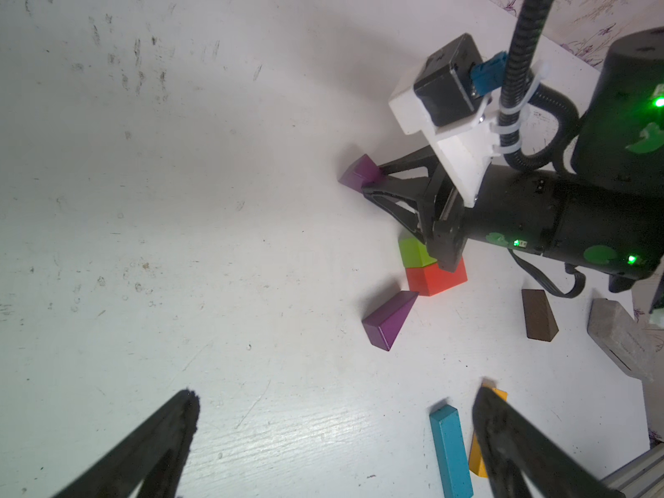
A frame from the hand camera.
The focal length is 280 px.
Camera-to-pixel (564, 251) range? Report lengths in centimetres. No need to be exact. Answer: 18
From the camera, how far is the table at pixel (191, 249)? Report lengths in centimetres. No need to be exact. Answer: 22
Which of the two, pixel (311, 50) or the brown wedge at pixel (539, 314), is further from the camera? Answer: brown wedge at pixel (539, 314)
